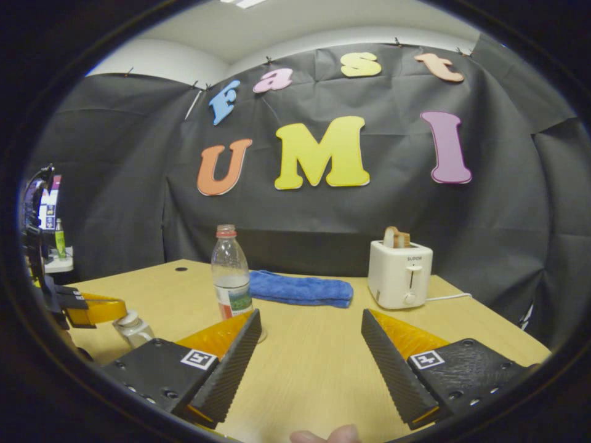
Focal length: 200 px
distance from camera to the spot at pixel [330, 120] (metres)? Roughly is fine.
0.68m.

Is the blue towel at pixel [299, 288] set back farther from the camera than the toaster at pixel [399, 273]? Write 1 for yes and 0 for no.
1

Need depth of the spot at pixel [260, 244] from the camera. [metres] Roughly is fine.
0.77m.

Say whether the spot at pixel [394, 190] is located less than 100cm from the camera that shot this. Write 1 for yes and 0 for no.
1

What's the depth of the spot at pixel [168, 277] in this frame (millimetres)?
606mm.

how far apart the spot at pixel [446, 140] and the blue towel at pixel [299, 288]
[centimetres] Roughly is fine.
71cm.

